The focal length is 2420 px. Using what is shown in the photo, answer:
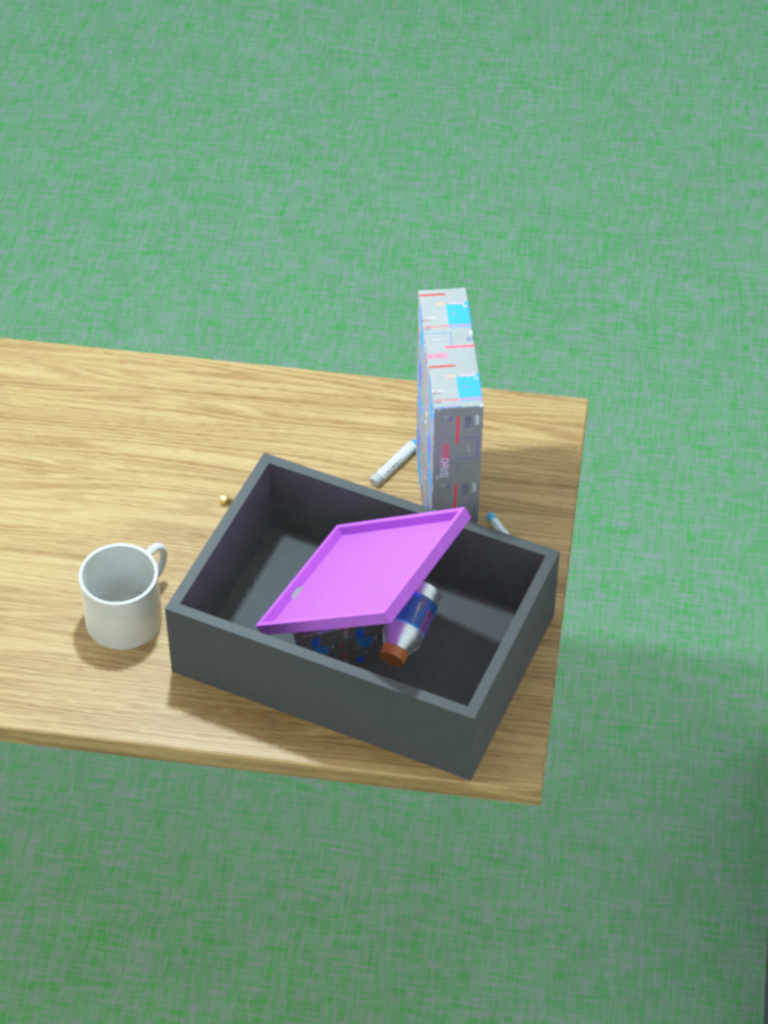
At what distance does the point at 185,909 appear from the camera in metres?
3.44

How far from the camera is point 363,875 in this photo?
3.48 meters

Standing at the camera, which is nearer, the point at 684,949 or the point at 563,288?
the point at 684,949

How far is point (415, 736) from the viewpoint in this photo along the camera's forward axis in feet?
8.94

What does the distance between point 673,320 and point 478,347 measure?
0.35 m

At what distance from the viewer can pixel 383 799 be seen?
3.56 metres

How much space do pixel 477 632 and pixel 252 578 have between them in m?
0.28

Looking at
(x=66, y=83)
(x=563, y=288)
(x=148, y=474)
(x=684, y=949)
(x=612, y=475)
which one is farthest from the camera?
(x=66, y=83)

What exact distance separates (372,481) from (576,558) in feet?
2.96

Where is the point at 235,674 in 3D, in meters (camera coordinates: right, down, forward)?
(-0.171, 0.187, 2.789)

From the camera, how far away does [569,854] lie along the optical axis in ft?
11.49

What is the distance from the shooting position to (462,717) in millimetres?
2660

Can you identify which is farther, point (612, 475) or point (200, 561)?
point (612, 475)

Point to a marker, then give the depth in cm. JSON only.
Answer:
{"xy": [393, 463], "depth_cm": 303.7}

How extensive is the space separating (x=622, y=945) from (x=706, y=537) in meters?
0.77

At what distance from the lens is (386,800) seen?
11.685 ft

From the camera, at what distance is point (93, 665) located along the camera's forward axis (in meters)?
2.85

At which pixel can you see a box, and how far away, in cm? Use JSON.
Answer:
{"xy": [448, 403], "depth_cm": 272.8}

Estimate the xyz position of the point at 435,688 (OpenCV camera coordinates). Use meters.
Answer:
(0.060, 0.206, 2.824)
